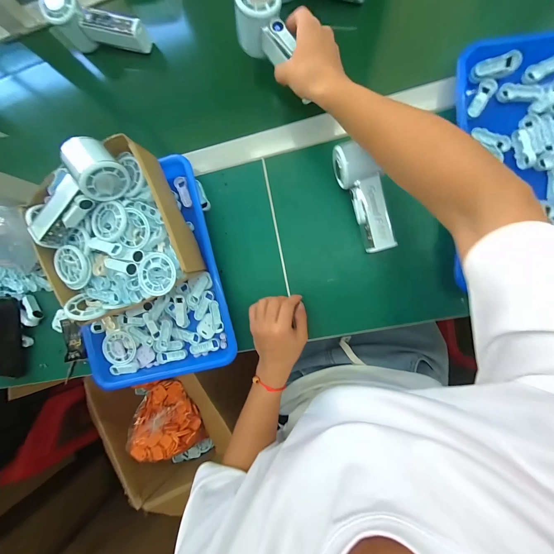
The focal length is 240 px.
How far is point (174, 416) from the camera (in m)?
0.640
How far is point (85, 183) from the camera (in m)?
0.298
